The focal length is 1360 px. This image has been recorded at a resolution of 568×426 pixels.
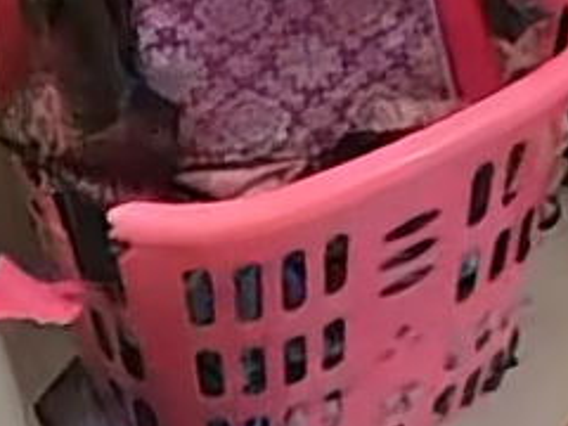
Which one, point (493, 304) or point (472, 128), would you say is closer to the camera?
point (472, 128)

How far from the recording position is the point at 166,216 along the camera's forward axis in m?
0.791

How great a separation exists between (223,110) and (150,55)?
2.66 inches

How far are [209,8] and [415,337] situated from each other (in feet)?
0.946

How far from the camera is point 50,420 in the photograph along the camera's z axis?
1200 millimetres

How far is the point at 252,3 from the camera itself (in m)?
0.936

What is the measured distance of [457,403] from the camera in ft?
3.788

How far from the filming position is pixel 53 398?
1204mm

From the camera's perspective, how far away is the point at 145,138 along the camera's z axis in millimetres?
839

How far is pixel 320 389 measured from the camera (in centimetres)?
100.6

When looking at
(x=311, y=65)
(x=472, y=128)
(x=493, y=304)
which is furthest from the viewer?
(x=493, y=304)

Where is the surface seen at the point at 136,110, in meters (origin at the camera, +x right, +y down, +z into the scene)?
(-0.090, -0.063, 0.825)

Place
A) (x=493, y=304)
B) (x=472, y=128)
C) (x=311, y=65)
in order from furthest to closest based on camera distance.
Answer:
(x=493, y=304) > (x=311, y=65) > (x=472, y=128)

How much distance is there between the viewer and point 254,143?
0.888 metres

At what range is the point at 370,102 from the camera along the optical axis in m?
0.920

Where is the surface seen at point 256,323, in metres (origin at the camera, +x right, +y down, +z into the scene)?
(-0.018, 0.073, 0.908)

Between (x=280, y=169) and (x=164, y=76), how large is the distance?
0.340 feet

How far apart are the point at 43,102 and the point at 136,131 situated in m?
0.071

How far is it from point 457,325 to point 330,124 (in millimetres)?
220

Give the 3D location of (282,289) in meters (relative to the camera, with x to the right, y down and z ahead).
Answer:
(-0.001, 0.050, 0.886)

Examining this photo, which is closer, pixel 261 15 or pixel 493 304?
pixel 261 15

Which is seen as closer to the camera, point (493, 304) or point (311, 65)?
point (311, 65)

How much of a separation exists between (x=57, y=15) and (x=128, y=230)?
0.200 metres
